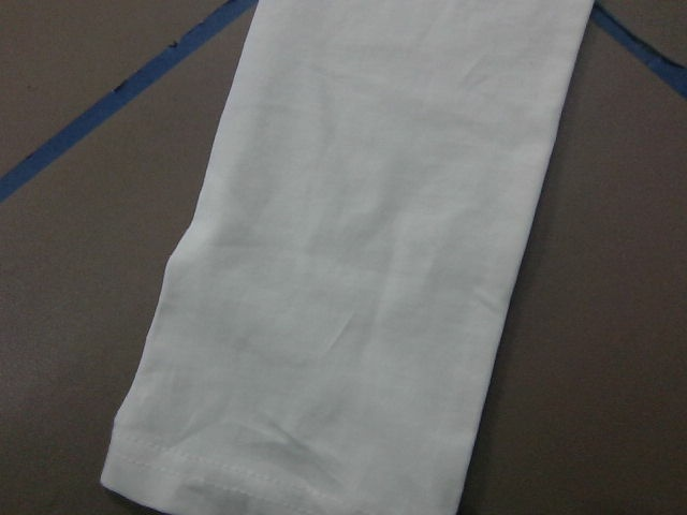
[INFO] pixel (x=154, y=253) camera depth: 19.3 cm.
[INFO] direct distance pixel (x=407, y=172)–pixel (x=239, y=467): 11.8 cm.
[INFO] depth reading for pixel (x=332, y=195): 18.3 cm.
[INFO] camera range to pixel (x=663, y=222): 17.2 cm.
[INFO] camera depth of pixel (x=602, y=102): 18.4 cm.
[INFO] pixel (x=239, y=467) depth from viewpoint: 16.7 cm.
